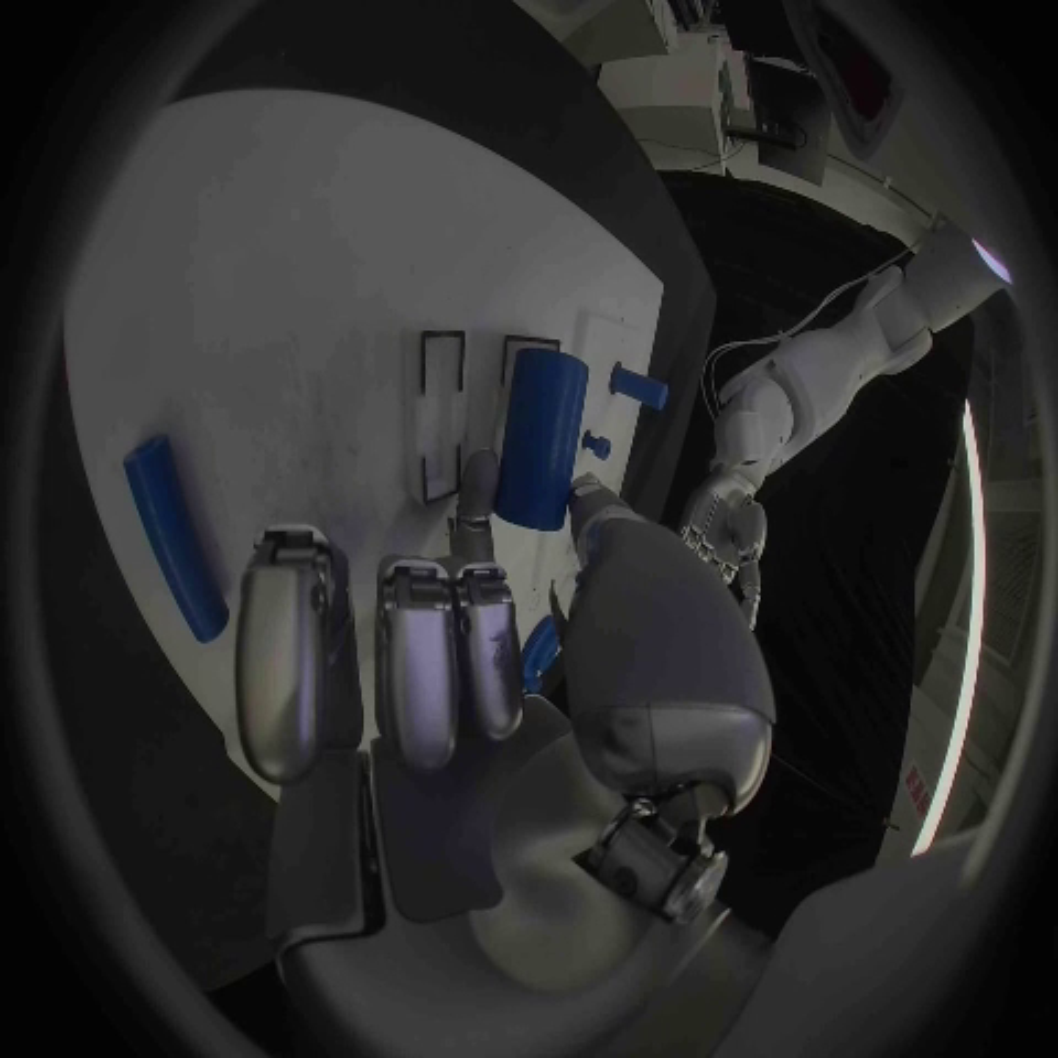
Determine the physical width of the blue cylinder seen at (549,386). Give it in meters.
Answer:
0.030 m
